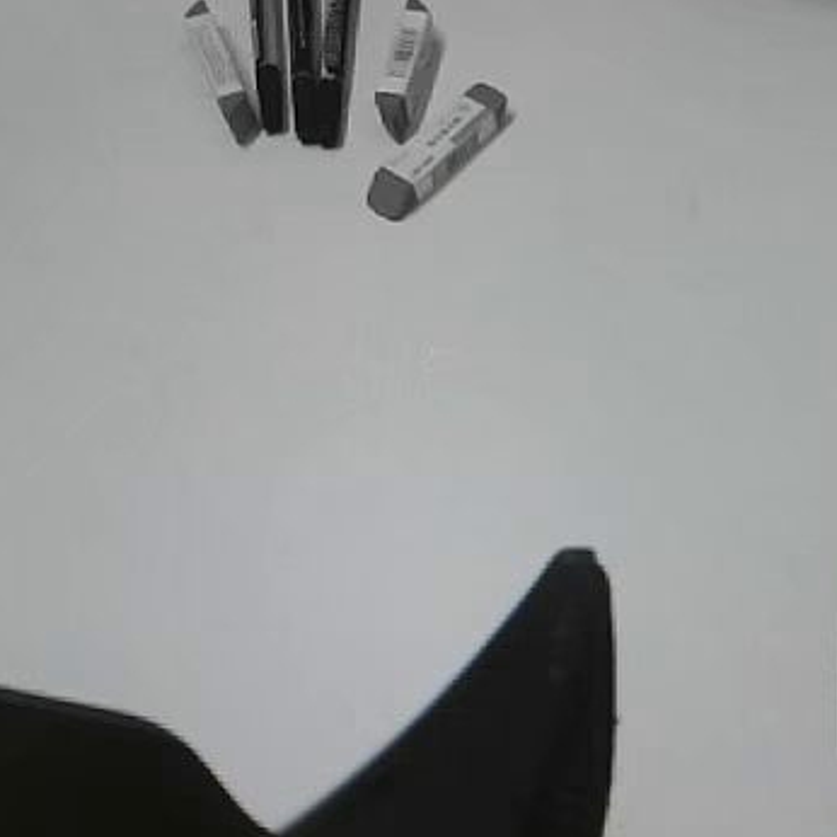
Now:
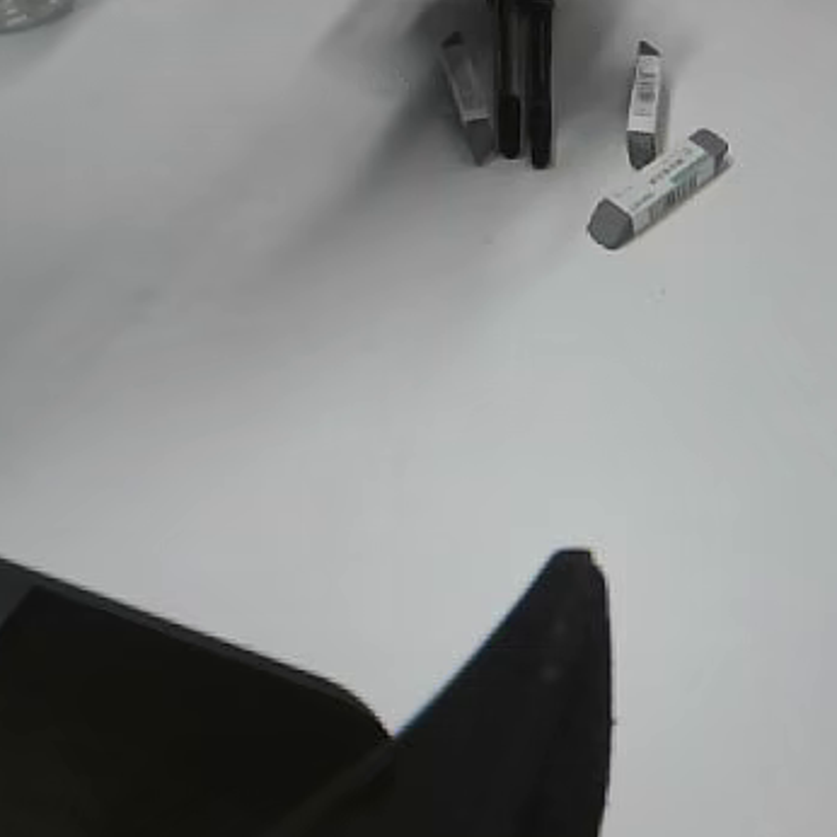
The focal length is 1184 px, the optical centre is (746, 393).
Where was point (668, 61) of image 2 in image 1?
[436, 16]
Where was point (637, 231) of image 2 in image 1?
[421, 198]
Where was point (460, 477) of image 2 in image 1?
[251, 481]
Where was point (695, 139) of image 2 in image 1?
[471, 94]
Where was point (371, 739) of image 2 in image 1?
[180, 769]
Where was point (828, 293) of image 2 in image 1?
[627, 245]
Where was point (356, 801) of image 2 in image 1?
on the gripper
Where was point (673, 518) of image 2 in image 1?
[486, 496]
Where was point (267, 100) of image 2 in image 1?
out of view
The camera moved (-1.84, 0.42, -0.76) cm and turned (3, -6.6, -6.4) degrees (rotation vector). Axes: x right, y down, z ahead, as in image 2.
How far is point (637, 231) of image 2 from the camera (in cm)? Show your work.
Match in image 1: (421, 198)
Lens distortion: small
Without the rotation = (421, 198) rotated by (-3, 6.6, 6.4) degrees = (585, 239)
Disparity in x = 585 - 637 = -52 px
Pixels from centre = 585 - 746 = -161 px
Depth = (focal length * move right - pixels from centre * move ahead) / disparity = (1184 * (-1.84) - (-161) * (-0.76)) / (-52) = (-2178.56 - 122.36) / (-52) = -2300.92 / (-52) = 44.2 cm
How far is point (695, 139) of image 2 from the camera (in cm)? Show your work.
Match in image 1: (471, 94)
Lens distortion: small
Without the rotation = (471, 94) rotated by (-3, 6.6, 6.4) degrees = (644, 144)
Disparity in x = 644 - 695 = -51 px
Pixels from centre = 644 - 746 = -102 px
Depth = (focal length * move right - pixels from centre * move ahead) / disparity = (1184 * (-1.84) - (-102) * (-0.76)) / (-51) = (-2178.56 - 77.52) / (-51) = -2256.08 / (-51) = 44.2 cm
